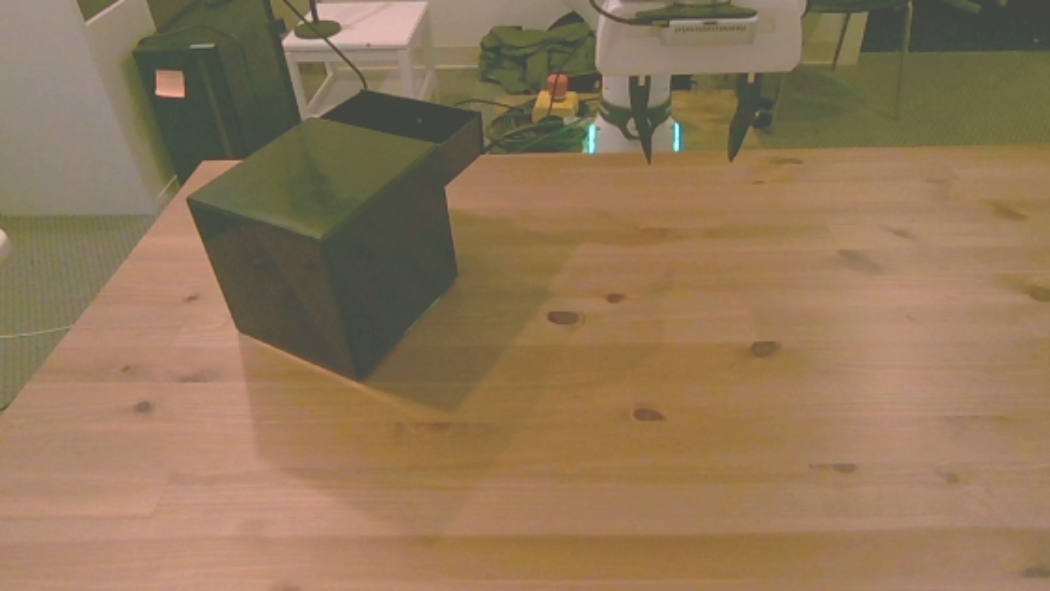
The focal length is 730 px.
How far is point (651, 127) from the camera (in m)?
0.74
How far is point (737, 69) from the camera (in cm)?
70.6
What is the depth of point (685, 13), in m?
0.68
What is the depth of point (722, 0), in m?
0.67
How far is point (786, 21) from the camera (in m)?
0.68
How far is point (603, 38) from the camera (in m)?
0.70
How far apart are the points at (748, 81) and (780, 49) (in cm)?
4.2
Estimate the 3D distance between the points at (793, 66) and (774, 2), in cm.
6.5
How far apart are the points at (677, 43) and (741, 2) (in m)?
0.07
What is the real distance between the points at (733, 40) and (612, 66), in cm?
11.6
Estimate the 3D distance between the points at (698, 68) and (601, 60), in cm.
9.4
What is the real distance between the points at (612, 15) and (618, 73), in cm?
5.8
